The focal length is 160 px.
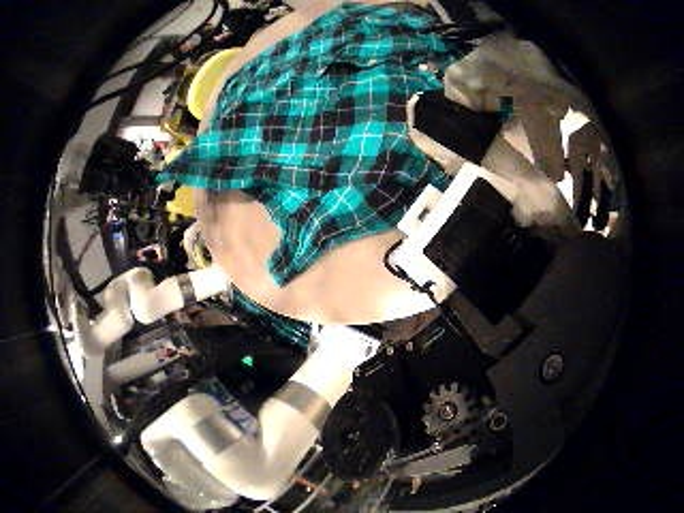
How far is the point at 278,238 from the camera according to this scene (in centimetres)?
24.5

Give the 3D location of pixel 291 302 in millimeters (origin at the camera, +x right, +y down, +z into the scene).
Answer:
(-76, 85, 259)

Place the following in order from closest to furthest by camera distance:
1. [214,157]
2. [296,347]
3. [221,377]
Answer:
[214,157]
[221,377]
[296,347]

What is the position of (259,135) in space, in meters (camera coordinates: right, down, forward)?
(-0.116, -0.175, 0.193)

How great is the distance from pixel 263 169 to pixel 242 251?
181 millimetres

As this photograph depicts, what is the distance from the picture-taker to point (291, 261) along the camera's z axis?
215 mm

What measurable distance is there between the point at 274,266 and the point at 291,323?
0.20 metres

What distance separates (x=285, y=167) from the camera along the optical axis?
18.6 centimetres

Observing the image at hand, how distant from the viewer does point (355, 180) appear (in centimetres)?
15.9

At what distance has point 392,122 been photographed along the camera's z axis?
0.425ft

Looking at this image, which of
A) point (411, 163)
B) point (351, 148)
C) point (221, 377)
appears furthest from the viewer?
point (221, 377)

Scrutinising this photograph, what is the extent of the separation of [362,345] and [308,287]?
0.15 metres

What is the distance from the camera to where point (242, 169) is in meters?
0.20

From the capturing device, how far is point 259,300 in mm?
304

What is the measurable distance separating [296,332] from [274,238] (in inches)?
9.79

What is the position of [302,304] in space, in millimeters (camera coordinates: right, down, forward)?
(-56, 84, 248)

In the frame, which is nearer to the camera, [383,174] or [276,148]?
[383,174]

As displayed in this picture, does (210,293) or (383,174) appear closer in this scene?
(383,174)

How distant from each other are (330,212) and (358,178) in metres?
0.05

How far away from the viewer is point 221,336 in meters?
0.38

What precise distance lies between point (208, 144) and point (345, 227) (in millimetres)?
260

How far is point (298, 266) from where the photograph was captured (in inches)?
8.36

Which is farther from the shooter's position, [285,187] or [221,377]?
[221,377]
